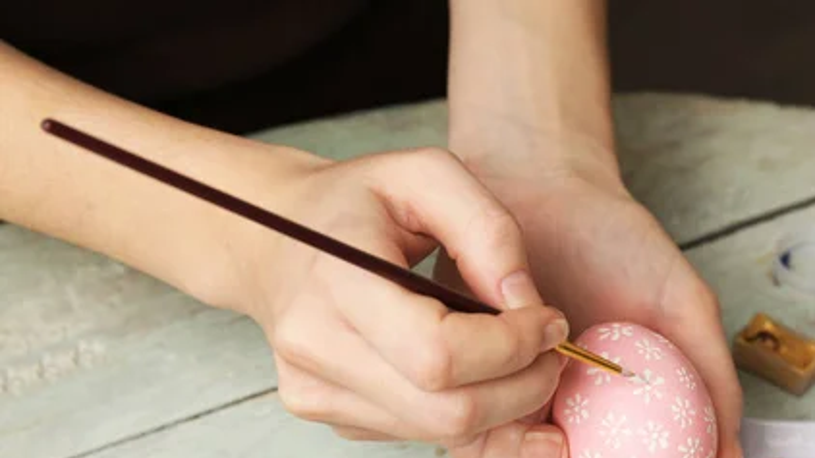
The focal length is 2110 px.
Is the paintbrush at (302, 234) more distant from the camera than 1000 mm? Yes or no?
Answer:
no
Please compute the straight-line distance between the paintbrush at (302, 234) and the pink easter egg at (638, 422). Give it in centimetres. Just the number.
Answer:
12.7
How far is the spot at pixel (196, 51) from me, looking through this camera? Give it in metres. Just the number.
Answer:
0.783
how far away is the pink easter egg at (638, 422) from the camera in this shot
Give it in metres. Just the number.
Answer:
0.617
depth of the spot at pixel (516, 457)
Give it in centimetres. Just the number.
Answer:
62.9
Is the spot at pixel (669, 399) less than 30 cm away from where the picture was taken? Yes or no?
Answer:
no
